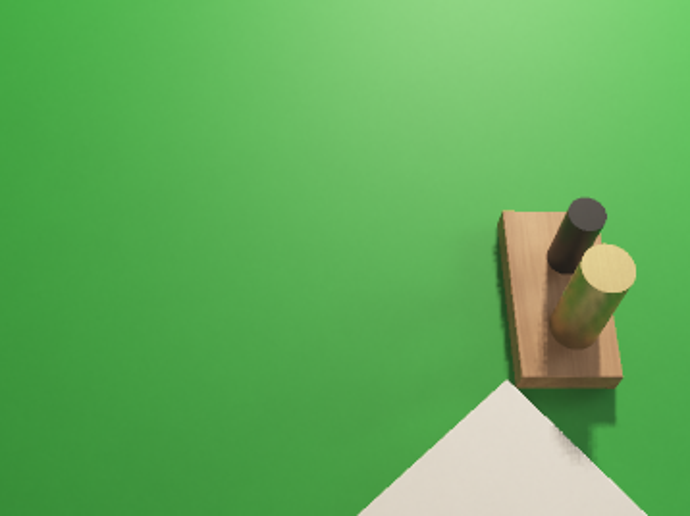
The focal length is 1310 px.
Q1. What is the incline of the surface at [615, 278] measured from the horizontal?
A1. around 0°

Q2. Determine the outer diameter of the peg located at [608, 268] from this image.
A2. around 26 millimeters

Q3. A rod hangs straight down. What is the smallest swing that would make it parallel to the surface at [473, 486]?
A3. around 90°

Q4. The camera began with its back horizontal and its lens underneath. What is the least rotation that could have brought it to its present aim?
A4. around 27°

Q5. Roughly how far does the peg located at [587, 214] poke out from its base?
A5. around 51 millimeters

